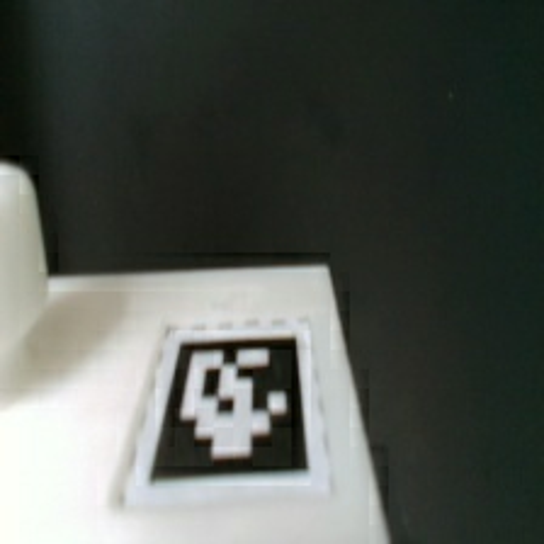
Query: between the point at [513, 443] and the point at [258, 205] which is further from camera
Result: the point at [513, 443]
Query: Can you tell how far the point at [13, 112] is from the camera in millimeters?
Result: approximately 131 mm
Query: distance from camera to the point at [295, 222] in millimeters?
Result: approximately 140 mm
Query: What depth does the camera see the point at [457, 282] at in millimeters?
Result: approximately 147 mm
Query: Guess how far the point at [15, 151] is from the lens. Report lengths in millimeters.
Result: approximately 133 mm
Query: distance between the point at [231, 161] and the point at [13, 112] in millimeters?
Result: approximately 74 mm
Query: Camera-to-point at [231, 161] range in millimeters?
Result: approximately 136 mm
